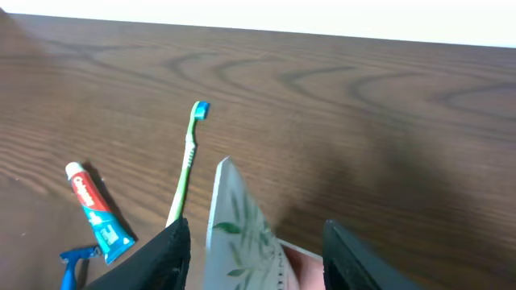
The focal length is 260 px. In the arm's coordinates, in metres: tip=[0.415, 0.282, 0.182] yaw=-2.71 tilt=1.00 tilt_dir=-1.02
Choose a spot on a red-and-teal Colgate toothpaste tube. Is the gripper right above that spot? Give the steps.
Red-and-teal Colgate toothpaste tube: pixel (115, 241)
Going straight down, the gripper lands at: (259, 244)
Error right in the picture ≈ -0.188 m
Error up in the picture ≈ 0.037 m
Picture right, in the arm's axes = (cos(yaw), sin(yaw)) = (cos(-2.71), sin(-2.71)) = (-0.908, -0.418)
Picture up, in the arm's axes = (-sin(yaw), cos(yaw)) = (0.418, -0.908)
Move = error right * picture right + error up * picture up = -0.188 * (-0.908, -0.418) + 0.037 * (0.418, -0.908) = (0.186, 0.045) m
Target = tip + move = (0.415, 0.282) + (0.186, 0.045) = (0.601, 0.327) m
Length of the move = sqrt(0.186^2 + 0.045^2) = 0.191 m
Lined up (within 0.02 m)? 0.191 >= 0.02, so no
